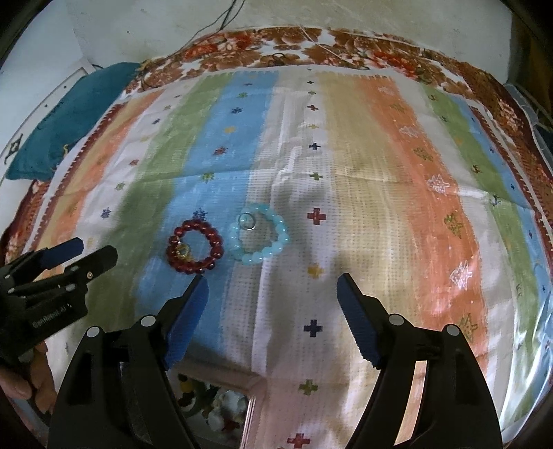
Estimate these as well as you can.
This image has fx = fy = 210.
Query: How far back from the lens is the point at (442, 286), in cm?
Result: 17.5 cm.
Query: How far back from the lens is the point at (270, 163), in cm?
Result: 27.3 cm.
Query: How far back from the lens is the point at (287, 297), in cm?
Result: 19.0 cm.
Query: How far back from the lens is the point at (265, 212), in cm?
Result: 23.5 cm.
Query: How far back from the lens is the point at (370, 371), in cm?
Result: 14.5 cm.
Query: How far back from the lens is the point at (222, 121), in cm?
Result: 34.3 cm.
